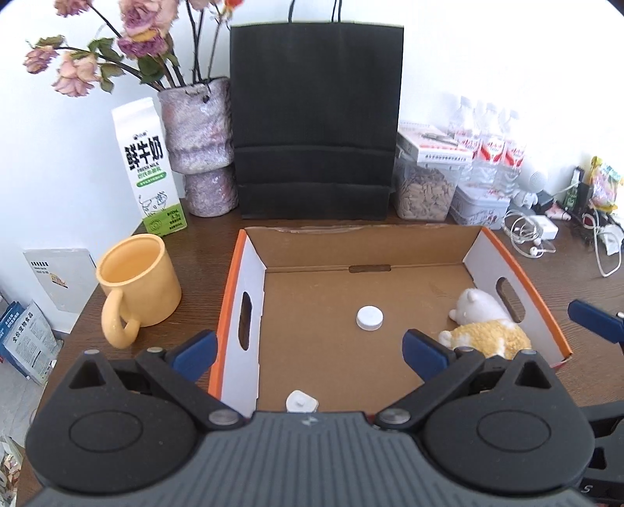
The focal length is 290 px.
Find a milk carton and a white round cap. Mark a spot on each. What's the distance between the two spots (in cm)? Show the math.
Milk carton: pixel (150, 168), depth ~ 38.7 cm
White round cap: pixel (369, 318), depth ~ 31.6 cm
Difference in the image plane ~ 37.6 cm
Depth difference = 38.7 - 31.6 = 7.1 cm
Straight-line distance = sqrt(difference in the image plane**2 + depth difference**2) = sqrt(37.6**2 + 7.1**2) = 38.3 cm
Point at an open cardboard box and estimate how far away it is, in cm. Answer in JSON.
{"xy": [474, 250], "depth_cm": 37.2}
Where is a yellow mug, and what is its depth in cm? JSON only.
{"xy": [137, 285], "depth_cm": 27.4}
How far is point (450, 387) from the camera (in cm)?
6.9
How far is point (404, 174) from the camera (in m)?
0.446
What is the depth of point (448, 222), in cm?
49.2
